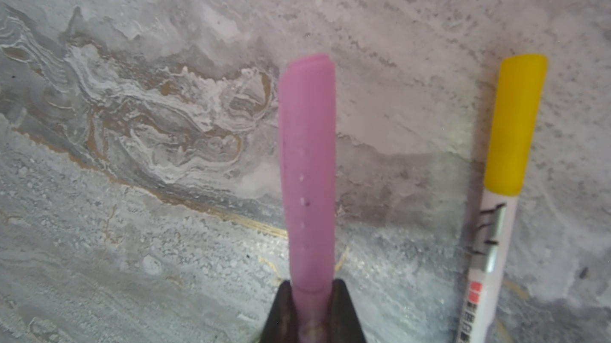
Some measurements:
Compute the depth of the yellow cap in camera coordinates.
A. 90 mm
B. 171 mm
A. 90 mm
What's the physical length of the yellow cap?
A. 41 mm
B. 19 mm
A. 41 mm
